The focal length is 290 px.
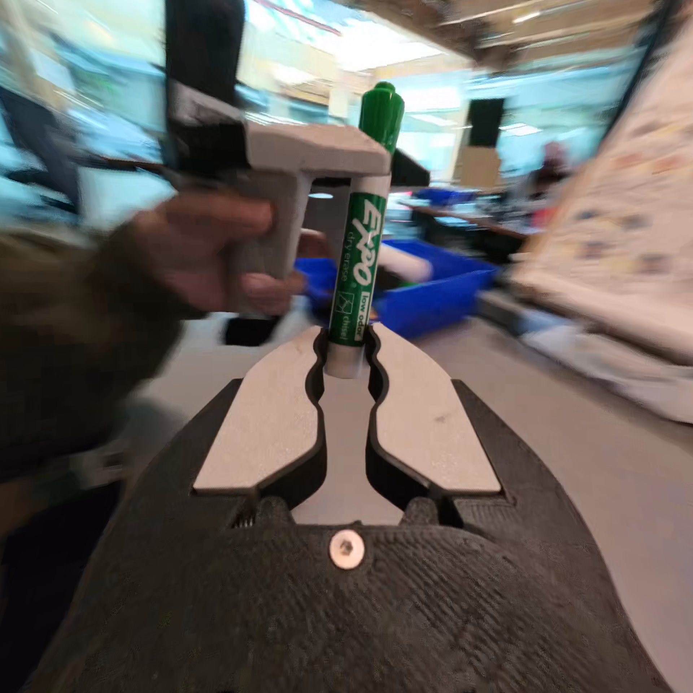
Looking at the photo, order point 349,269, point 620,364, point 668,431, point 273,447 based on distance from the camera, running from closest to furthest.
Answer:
1. point 273,447
2. point 349,269
3. point 668,431
4. point 620,364

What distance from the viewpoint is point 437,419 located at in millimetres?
80

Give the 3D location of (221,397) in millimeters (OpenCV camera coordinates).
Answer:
(-37, 15, 87)

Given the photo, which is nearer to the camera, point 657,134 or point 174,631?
point 174,631

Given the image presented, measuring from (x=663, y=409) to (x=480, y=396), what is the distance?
0.816 ft

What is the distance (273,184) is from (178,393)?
27.4 centimetres

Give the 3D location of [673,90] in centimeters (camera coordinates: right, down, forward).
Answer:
(43.3, -34.0, 38.6)

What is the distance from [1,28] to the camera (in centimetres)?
290.8

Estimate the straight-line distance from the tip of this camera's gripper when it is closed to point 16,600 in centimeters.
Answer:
25.2

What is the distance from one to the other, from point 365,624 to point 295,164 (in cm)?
12.8

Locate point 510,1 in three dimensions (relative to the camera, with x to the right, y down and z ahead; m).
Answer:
(2.470, -5.198, 4.387)

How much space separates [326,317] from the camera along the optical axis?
15.91 inches

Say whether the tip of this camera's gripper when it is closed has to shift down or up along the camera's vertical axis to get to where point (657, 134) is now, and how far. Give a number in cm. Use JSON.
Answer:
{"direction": "up", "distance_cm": 27.2}

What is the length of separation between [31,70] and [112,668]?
561.6 cm

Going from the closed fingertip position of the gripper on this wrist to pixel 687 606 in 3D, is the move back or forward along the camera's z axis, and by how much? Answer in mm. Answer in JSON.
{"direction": "forward", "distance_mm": 55}

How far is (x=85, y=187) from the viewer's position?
1.02 meters

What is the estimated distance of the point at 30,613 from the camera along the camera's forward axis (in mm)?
168

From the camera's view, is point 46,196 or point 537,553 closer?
point 537,553

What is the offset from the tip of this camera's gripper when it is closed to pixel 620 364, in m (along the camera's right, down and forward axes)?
(0.434, 0.036, 0.315)

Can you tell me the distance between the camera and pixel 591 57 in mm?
4640

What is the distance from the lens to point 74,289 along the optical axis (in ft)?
0.62

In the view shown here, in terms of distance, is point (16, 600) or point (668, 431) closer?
point (16, 600)

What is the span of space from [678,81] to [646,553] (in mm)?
576

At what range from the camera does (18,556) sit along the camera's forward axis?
0.623 feet

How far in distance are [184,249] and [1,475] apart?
22.2 centimetres

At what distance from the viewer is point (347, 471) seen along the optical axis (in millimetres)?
261

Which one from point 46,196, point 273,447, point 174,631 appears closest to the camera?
point 174,631
